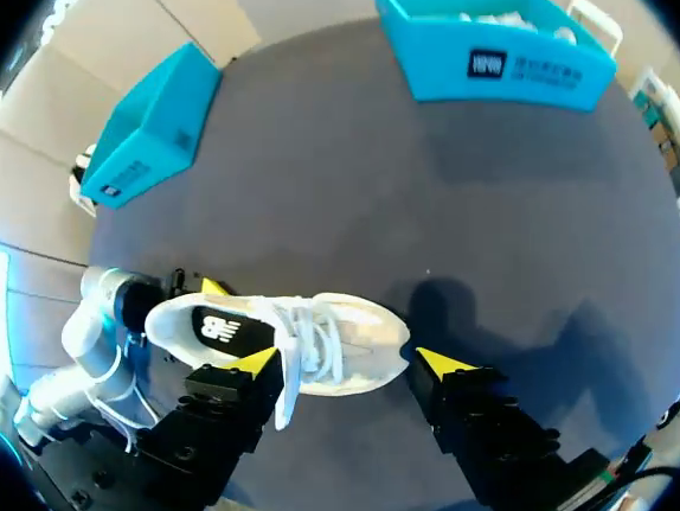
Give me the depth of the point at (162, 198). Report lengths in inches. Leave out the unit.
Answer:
16.1
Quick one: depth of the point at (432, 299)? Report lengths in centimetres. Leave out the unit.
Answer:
25.4
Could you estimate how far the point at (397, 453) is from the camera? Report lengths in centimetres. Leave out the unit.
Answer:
22.6
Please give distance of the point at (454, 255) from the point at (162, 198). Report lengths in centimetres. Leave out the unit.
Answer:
52.6
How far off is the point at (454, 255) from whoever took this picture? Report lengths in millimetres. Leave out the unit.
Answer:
256
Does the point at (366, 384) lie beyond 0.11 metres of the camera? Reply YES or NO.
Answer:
YES.
